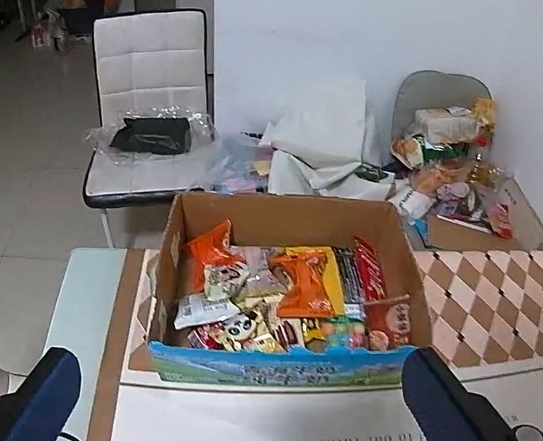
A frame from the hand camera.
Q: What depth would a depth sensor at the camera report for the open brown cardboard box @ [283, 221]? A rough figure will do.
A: 0.6 meters
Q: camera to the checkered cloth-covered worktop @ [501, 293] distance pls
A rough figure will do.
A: 0.6 meters
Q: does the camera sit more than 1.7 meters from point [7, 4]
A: yes
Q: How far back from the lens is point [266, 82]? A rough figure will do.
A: 1.2 meters
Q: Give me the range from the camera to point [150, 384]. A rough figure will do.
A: 0.5 meters
